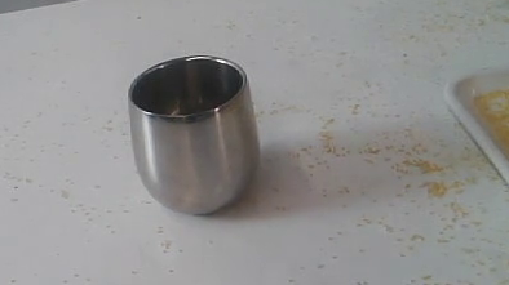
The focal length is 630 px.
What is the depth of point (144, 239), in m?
0.37
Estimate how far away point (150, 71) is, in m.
0.37
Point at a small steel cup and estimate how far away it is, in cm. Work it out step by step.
Pixel: (190, 102)
Edges: (184, 57), (205, 213)
Apparent size = √((205 − 184)² + (213 − 57)²) = 157 px
Actual size ≈ 9.4 cm
Depth = focal length × actual size ÷ apparent size = 630 × 9.4 ÷ 157 = 37.7 cm
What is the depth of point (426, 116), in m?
0.42
